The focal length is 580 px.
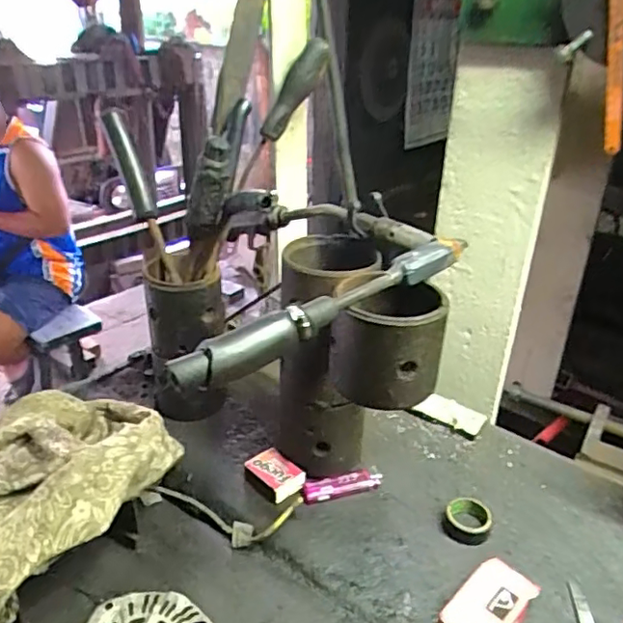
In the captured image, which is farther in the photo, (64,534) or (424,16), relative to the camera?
(424,16)

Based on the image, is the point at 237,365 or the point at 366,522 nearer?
the point at 237,365

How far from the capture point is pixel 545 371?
1.074 metres

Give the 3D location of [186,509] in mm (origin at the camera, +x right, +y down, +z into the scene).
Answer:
(-123, 195, 574)

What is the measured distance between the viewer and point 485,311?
773 mm

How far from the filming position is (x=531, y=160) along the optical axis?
0.657 metres

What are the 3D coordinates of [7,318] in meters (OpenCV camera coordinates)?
(-1.082, 0.026, 2.070)

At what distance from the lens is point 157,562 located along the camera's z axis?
1.680 feet

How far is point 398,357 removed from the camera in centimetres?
42.7

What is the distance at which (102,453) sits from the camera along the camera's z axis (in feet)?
1.546

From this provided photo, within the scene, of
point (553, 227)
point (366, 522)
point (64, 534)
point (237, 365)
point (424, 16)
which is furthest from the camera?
point (424, 16)

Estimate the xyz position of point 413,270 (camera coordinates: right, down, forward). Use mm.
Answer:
(80, -32, 458)

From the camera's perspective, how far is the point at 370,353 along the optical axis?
1.420ft

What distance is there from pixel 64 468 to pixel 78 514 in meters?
0.044

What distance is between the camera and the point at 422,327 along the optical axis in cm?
42.3

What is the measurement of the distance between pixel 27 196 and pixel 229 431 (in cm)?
181.6

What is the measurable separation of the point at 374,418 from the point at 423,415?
5.7 centimetres

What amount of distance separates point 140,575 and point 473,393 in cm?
51.4

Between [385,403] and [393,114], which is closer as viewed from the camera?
[385,403]

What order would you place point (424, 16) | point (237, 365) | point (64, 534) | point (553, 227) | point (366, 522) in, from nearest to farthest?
point (237, 365), point (64, 534), point (366, 522), point (553, 227), point (424, 16)

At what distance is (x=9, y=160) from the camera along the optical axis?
81.08 inches

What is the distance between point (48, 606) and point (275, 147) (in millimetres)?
477

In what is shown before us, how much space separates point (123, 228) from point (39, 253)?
63.4 centimetres
